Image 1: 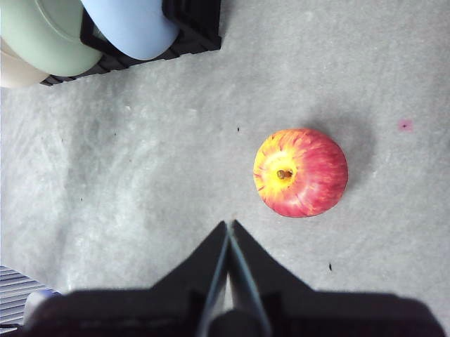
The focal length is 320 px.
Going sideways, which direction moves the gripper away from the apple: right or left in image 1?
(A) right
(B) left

B

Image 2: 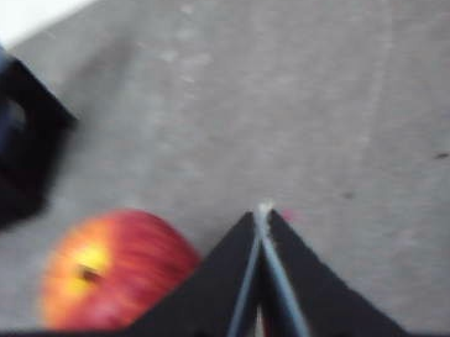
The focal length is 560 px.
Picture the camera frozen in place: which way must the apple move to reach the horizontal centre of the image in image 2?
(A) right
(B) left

A

